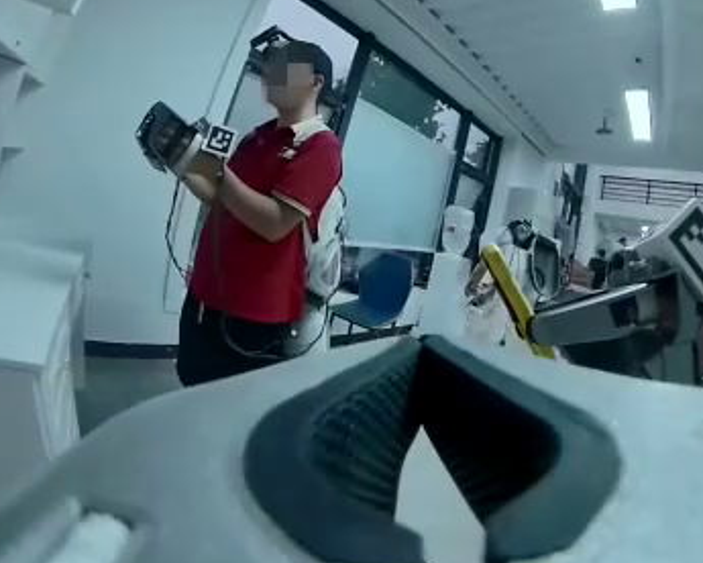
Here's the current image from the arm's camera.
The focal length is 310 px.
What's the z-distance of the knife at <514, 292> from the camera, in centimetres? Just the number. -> 22.5
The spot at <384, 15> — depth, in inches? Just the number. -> 70.6
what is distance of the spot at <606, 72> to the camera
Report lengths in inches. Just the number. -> 68.4
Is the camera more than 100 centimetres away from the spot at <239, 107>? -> yep
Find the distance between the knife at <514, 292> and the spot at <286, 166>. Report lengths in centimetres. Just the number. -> 71.9
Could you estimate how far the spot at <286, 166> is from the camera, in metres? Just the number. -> 0.794
